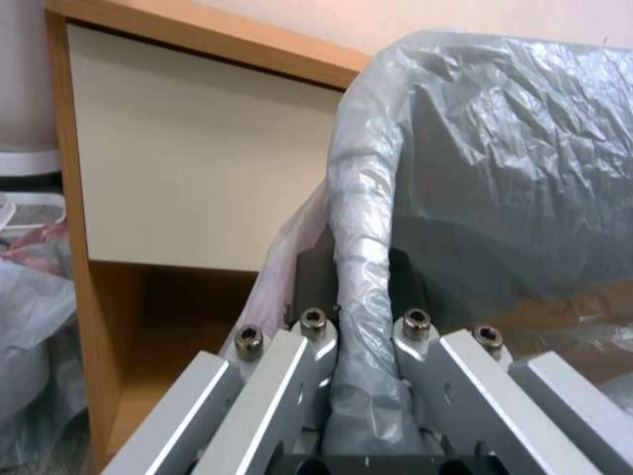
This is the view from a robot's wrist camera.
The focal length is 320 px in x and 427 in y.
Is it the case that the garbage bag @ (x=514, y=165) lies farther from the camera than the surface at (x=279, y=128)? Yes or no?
no

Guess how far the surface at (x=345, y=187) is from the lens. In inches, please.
Close to 4.7 inches.

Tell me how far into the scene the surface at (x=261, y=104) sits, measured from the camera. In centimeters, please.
Depth: 26.4 centimeters.

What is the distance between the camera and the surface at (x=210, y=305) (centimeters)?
That's 59.2 centimeters.

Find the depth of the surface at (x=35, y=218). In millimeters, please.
Looks like 727 millimeters.

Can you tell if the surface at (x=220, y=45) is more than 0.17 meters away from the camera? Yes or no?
yes

